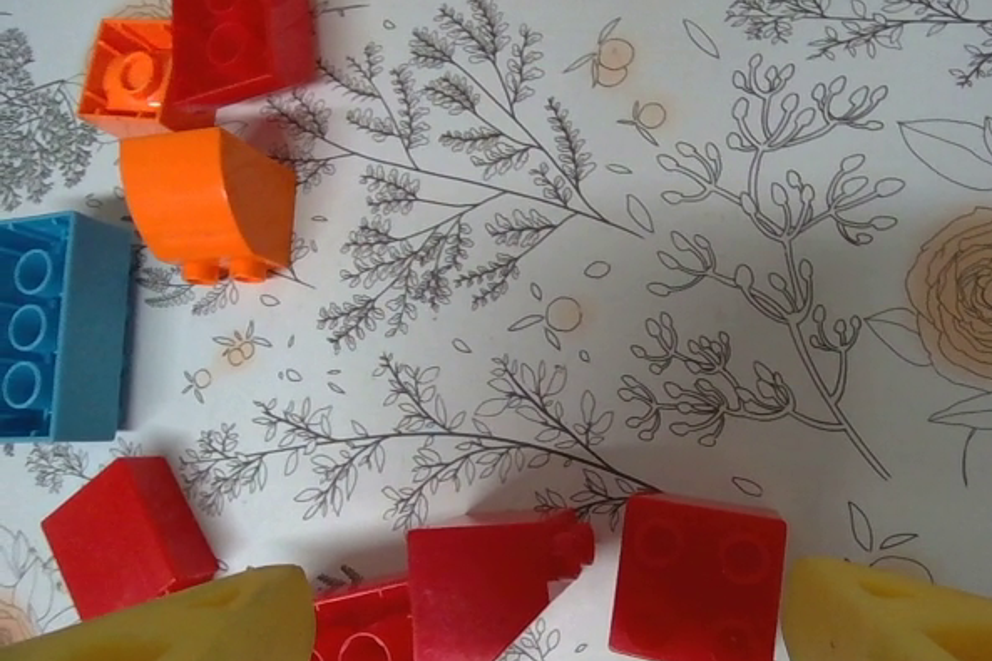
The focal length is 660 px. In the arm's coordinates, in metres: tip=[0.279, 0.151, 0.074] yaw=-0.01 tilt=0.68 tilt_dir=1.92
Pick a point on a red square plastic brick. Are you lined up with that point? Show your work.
Red square plastic brick: at (696, 603)
Where the gripper would land if lowered straight down: (618, 544)
Error right in the image: about 0.018 m
Error up in the image: about -0.009 m
Image right, in the arm's axes = (cos(yaw), sin(yaw)) = (cos(-0.01), sin(-0.01)) = (1.000, -0.010)
Image up, in the arm's axes = (-sin(yaw), cos(yaw)) = (0.010, 1.000)
Move = error right * image right + error up * image up = 0.018 * (1.000, -0.010) + (-0.009) * (0.010, 1.000) = (0.018, -0.009) m
Target = tip + move = (0.279, 0.151) + (0.018, -0.009) = (0.297, 0.142) m
Length of the move = sqrt(0.018^2 + (-0.009)^2) = 0.02012 m
Lined up (within 0.02 m)? 0.02012 >= 0.02, so no
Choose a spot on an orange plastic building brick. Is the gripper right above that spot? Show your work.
Orange plastic building brick: at (209, 201)
Where the gripper would land if lowered straight down: (618, 544)
Error right in the image: about -0.095 m
Error up in the image: about 0.085 m
Image right, in the arm's axes = (cos(yaw), sin(yaw)) = (cos(-0.01), sin(-0.01)) = (1.000, -0.010)
Image up, in the arm's axes = (-sin(yaw), cos(yaw)) = (0.010, 1.000)
Move = error right * image right + error up * image up = -0.095 * (1.000, -0.010) + 0.085 * (0.010, 1.000) = (-0.094, 0.086) m
Target = tip + move = (0.279, 0.151) + (-0.094, 0.086) = (0.185, 0.237) m
Length of the move = sqrt((-0.094)^2 + 0.086^2) = 0.127 m
Lined up (within 0.02 m)? 0.127 >= 0.02, so no
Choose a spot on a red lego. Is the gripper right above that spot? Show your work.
Red lego: at (127, 544)
Where the gripper would land if lowered straight down: (618, 544)
Error right in the image: about -0.126 m
Error up in the image: about 0.000 m
Image right, in the arm's axes = (cos(yaw), sin(yaw)) = (cos(-0.01), sin(-0.01)) = (1.000, -0.010)
Image up, in the arm's axes = (-sin(yaw), cos(yaw)) = (0.010, 1.000)
Move = error right * image right + error up * image up = -0.126 * (1.000, -0.010) + 0.000 * (0.010, 1.000) = (-0.126, 0.001) m
Target = tip + move = (0.279, 0.151) + (-0.126, 0.001) = (0.153, 0.152) m
Length of the move = sqrt((-0.126)^2 + 0.001^2) = 0.126 m
Lined up (within 0.02 m)? 0.126 >= 0.02, so no
